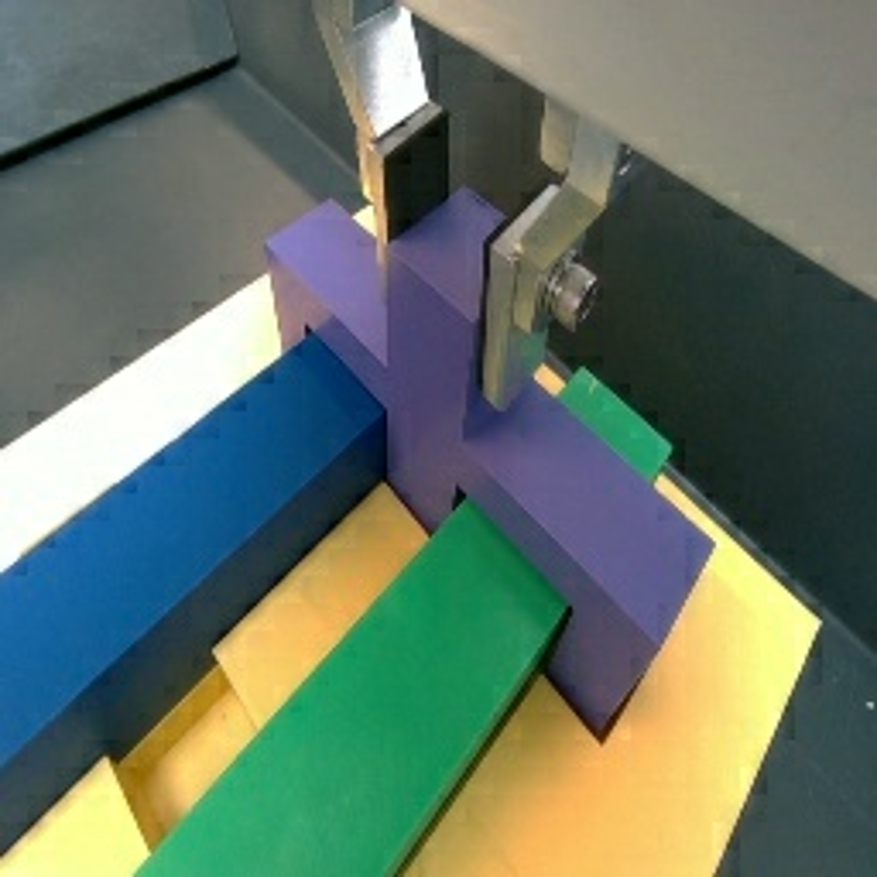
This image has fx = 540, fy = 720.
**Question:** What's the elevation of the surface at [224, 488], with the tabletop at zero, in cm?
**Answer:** roughly 8.0cm

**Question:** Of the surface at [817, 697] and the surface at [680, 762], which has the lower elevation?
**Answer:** the surface at [817, 697]

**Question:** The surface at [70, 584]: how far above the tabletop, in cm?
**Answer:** roughly 8.0cm

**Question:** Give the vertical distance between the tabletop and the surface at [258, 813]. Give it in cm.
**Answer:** roughly 8.0cm

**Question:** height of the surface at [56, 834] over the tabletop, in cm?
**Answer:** roughly 5.3cm

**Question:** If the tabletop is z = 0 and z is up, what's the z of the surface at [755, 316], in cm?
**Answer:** roughly 6.7cm

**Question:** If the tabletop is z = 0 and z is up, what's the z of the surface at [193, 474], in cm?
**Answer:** roughly 8.0cm

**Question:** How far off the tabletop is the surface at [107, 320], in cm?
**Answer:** roughly 0.0cm

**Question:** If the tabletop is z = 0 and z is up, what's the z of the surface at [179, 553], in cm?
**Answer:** roughly 8.0cm

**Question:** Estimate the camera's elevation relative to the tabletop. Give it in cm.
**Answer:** roughly 21.6cm

